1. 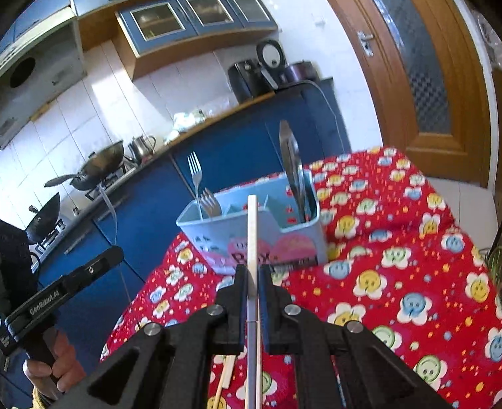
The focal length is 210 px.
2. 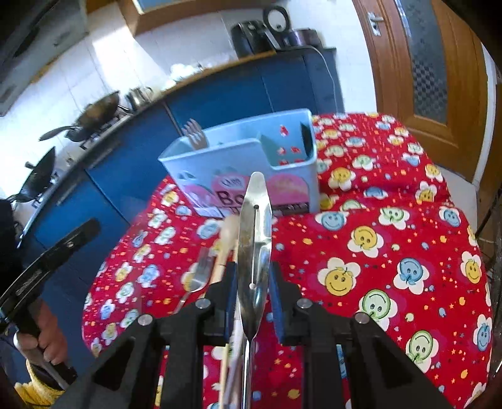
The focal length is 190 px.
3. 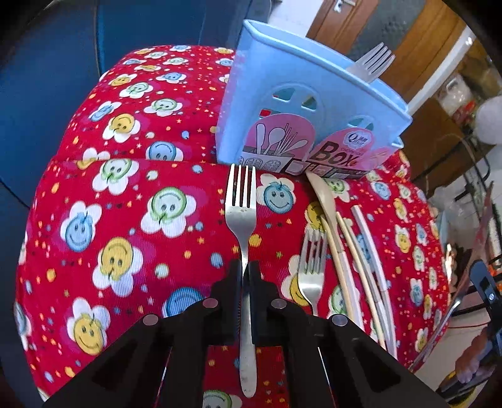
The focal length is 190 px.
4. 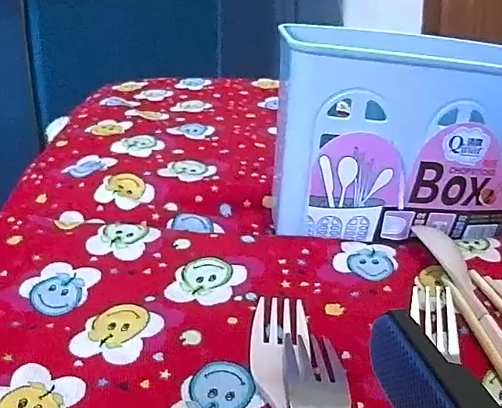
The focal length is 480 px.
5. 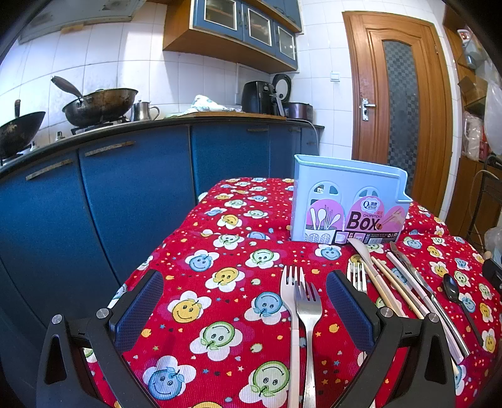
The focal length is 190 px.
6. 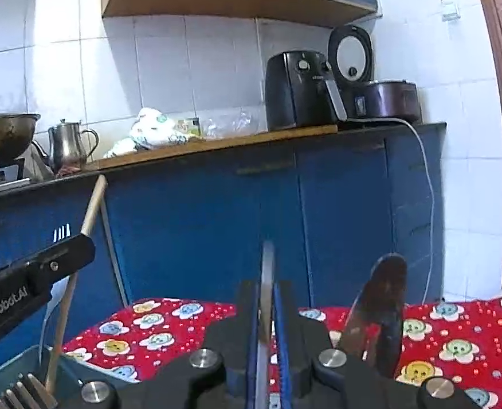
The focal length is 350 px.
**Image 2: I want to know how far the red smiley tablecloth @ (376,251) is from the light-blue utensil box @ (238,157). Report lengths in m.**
Roughly 0.167 metres.

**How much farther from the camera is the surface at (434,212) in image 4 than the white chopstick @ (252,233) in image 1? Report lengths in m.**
0.127 metres.

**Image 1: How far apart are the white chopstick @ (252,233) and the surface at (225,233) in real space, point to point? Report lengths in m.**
Roughly 0.117 metres.

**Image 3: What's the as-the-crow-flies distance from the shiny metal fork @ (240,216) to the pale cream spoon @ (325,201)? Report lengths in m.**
Roughly 0.073 metres.

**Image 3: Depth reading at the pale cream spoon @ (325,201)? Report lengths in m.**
Roughly 0.153 metres.

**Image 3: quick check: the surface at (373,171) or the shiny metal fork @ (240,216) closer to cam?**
The shiny metal fork @ (240,216).

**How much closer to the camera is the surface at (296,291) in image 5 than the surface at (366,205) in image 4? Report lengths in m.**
0.092 metres.

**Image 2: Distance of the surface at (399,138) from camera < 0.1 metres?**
No.

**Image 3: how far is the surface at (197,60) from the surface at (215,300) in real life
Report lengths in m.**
Roughly 0.345 metres.

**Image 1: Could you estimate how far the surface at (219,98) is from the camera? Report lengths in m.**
Roughly 1.300 metres.

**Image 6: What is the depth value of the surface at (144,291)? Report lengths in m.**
Roughly 0.670 metres.

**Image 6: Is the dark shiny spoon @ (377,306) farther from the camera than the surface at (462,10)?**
No.

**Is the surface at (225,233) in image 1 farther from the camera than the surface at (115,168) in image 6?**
No.

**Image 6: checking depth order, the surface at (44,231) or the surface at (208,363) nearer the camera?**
The surface at (208,363).

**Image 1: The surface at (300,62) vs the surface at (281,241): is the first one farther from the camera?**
Yes.

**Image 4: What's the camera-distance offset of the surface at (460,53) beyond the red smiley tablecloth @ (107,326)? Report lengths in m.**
Roughly 0.079 metres.

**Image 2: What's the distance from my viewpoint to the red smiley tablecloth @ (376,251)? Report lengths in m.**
Roughly 0.158 metres.

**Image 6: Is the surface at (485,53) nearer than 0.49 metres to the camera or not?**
No.

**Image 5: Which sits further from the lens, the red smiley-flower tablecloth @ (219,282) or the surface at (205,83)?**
The surface at (205,83).

